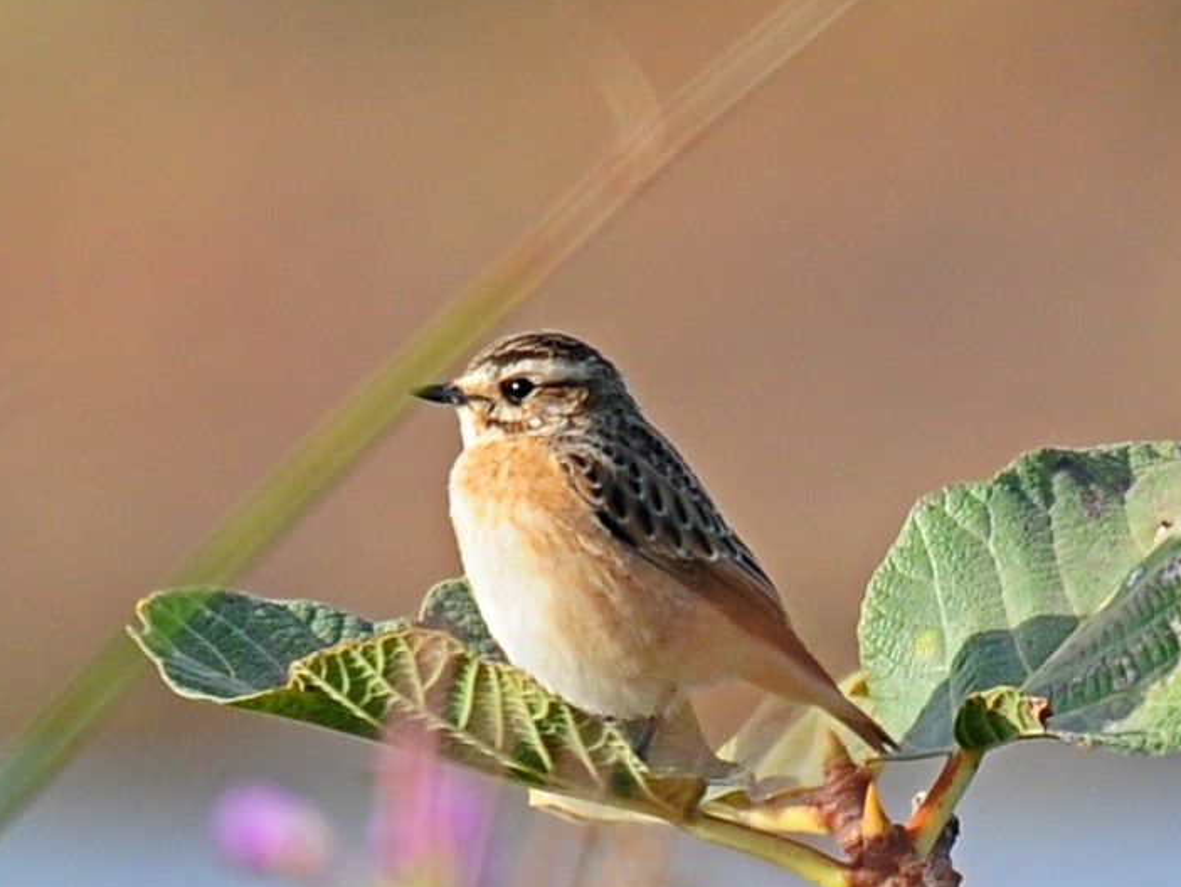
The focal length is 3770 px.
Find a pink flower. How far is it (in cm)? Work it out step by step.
Pixel: (271, 832)
Opposite edges: (214, 807), (332, 855)
Apparent size = √((332 − 214)² + (855 − 807)²) = 127 px
Physical size ≈ 1.8 cm
Distance from the camera = focal length × physical size ÷ apparent size = 3770 × 1.8 ÷ 127 = 53.4 cm
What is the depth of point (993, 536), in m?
0.653
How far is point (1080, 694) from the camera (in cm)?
61.0
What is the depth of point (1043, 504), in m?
0.657
